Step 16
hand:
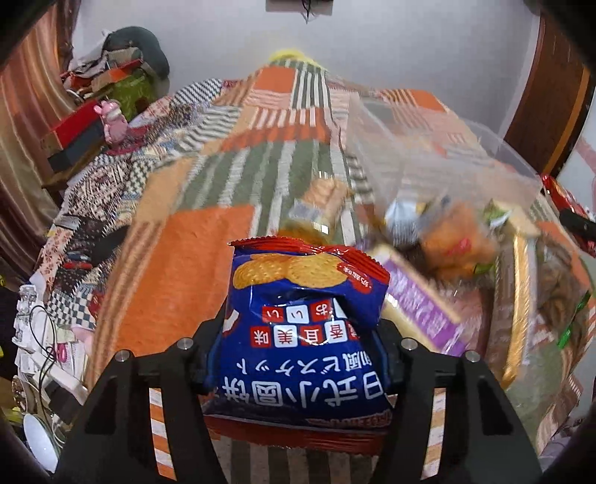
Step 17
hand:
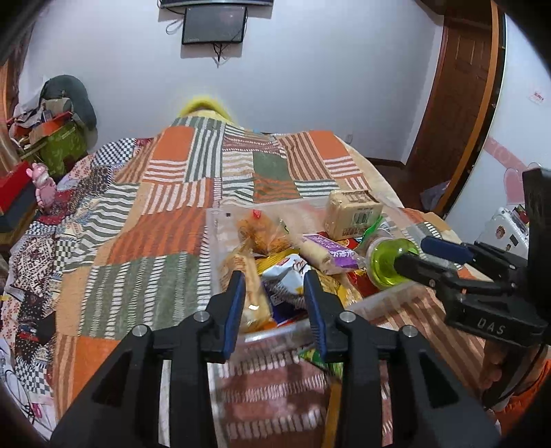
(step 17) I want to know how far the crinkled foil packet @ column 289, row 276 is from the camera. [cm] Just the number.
15.7
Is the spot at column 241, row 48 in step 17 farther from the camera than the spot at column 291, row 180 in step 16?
yes
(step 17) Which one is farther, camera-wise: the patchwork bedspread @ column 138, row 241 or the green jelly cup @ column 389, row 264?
patchwork bedspread
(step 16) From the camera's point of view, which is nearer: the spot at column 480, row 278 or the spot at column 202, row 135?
spot at column 480, row 278
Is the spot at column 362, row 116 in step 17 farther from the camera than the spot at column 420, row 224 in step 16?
yes
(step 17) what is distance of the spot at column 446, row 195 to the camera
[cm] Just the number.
103.8
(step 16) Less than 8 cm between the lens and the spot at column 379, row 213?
no
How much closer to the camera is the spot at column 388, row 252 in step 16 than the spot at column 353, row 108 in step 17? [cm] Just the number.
141.0
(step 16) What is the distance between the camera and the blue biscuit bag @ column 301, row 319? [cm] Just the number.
7.8
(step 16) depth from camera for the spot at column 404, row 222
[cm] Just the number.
14.5
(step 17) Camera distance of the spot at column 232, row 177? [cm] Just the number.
50.5
